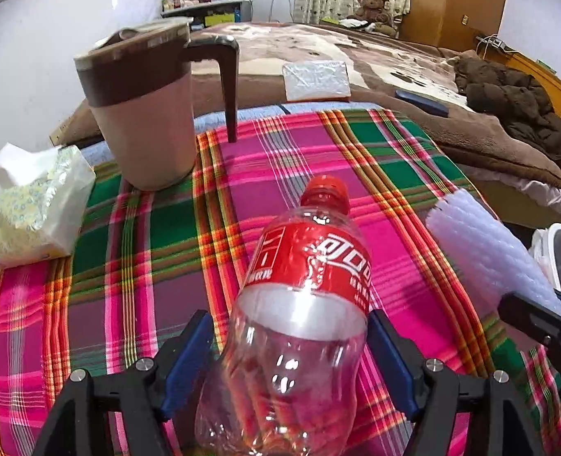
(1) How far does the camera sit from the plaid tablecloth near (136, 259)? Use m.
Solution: 0.157
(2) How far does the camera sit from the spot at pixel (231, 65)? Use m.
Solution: 0.149
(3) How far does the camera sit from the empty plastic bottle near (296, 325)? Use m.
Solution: 0.082
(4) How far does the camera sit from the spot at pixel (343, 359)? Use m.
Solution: 0.081
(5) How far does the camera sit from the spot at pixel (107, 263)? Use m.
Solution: 0.154
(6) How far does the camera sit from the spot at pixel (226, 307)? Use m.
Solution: 0.139
